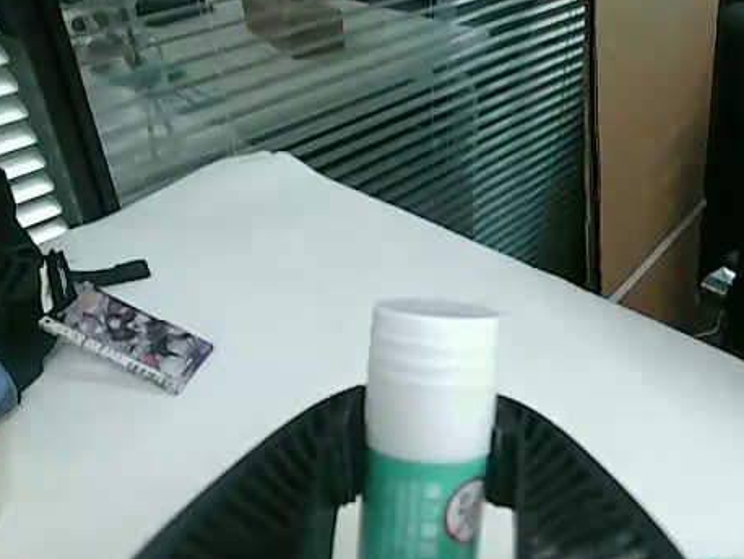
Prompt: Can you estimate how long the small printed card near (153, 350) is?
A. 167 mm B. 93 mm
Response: B

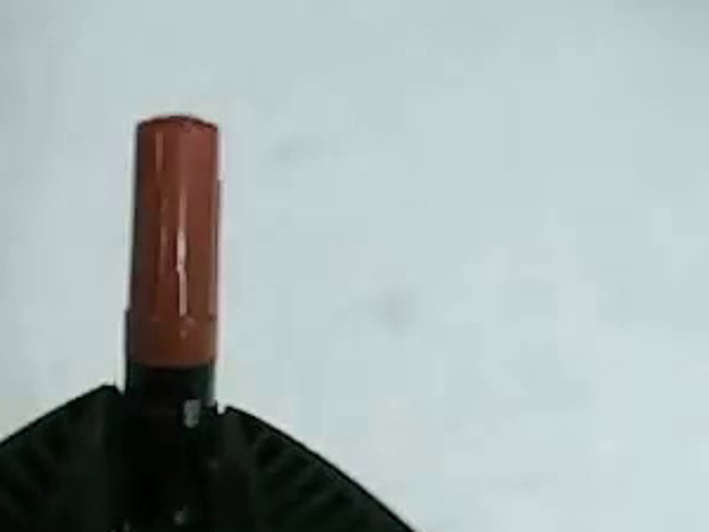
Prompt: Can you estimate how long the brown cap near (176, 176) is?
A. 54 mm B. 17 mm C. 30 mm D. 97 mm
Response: C

